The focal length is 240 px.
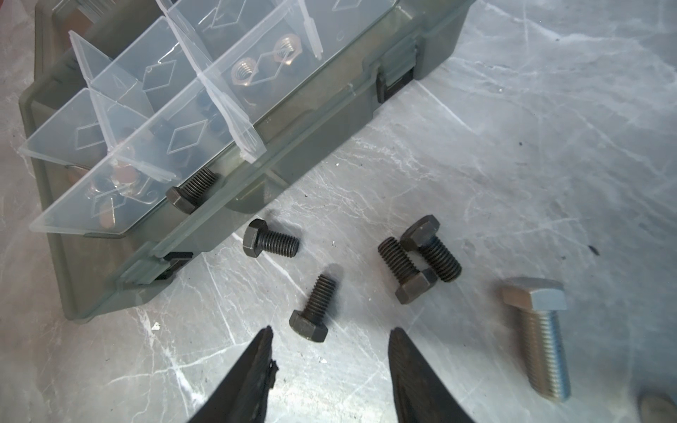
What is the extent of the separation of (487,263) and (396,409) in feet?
0.305

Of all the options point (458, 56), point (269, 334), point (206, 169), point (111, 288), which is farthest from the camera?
point (206, 169)

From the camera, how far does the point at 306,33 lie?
0.156 m

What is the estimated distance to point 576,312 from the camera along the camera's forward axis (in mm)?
124

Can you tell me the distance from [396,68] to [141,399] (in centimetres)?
27.6

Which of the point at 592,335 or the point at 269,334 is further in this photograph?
the point at 592,335

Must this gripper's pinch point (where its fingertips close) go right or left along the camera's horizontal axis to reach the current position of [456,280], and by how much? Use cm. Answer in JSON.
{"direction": "right", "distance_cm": 7.5}

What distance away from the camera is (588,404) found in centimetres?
11.6

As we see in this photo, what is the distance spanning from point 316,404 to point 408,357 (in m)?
0.107

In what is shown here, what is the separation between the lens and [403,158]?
161 millimetres

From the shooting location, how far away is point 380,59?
0.125 m

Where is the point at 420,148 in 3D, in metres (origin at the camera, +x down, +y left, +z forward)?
(-0.036, -0.060, 0.159)

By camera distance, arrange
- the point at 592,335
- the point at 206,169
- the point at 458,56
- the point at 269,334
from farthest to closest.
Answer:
the point at 206,169, the point at 458,56, the point at 592,335, the point at 269,334

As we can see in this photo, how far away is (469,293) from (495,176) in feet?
0.223

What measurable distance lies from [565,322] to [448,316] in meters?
0.056

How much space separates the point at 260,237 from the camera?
0.516 feet

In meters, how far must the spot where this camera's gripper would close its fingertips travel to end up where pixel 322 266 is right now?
0.068

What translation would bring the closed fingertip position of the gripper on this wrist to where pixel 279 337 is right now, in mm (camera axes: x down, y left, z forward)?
(33, 34, 66)

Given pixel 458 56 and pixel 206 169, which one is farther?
pixel 206 169

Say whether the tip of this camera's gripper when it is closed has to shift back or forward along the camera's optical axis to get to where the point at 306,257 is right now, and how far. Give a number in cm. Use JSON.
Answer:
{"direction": "forward", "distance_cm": 7.1}

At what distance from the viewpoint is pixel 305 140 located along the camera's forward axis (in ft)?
0.436

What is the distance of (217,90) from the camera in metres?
0.146

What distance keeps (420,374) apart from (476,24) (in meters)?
0.205

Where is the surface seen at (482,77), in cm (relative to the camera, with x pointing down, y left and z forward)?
(-8.0, -10.1, 15.8)

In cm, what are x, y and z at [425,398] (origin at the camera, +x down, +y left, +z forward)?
(4.7, -2.4, 6.1)

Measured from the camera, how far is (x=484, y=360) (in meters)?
0.130

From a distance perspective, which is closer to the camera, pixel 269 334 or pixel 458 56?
pixel 269 334
